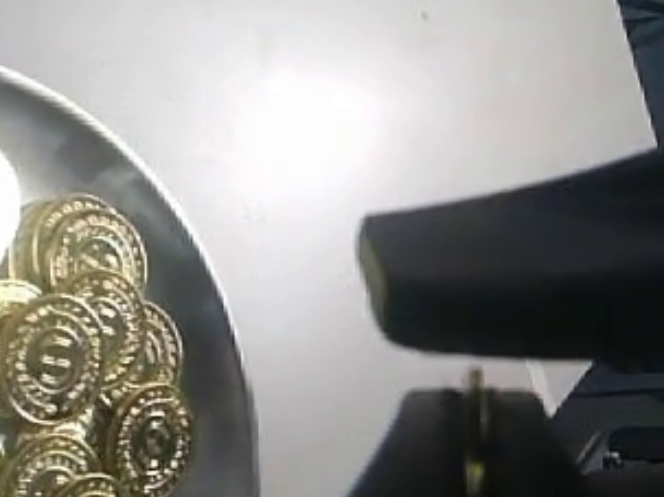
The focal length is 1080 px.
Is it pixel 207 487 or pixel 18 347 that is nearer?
pixel 18 347

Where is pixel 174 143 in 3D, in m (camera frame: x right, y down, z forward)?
(-0.052, -0.035, 0.368)

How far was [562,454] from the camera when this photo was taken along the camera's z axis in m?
0.10

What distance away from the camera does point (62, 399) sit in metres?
0.30

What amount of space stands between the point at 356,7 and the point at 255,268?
159mm

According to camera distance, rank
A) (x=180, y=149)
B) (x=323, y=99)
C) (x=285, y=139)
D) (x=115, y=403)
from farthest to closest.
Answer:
1. (x=323, y=99)
2. (x=285, y=139)
3. (x=180, y=149)
4. (x=115, y=403)

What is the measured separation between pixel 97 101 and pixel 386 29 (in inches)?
8.04

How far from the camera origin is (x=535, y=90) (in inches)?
26.35

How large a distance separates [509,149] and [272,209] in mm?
244

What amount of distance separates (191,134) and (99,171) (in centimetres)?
5.9

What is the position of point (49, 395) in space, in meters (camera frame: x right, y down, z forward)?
(-0.073, 0.038, 0.300)

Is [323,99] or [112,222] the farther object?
[323,99]

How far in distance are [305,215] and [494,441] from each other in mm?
325

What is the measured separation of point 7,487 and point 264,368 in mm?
113

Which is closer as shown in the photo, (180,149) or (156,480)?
(156,480)

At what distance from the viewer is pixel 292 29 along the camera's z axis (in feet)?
1.46

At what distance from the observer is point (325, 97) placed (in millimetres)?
455

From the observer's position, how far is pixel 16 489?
29.1cm

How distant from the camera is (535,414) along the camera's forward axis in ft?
0.35

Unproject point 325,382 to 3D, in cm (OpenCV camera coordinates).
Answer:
(-0.2, 5.0, 41.4)

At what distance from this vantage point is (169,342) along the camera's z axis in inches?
13.44

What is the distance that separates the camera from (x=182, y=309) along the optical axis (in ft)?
1.13

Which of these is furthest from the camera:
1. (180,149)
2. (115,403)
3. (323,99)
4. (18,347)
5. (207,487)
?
(323,99)
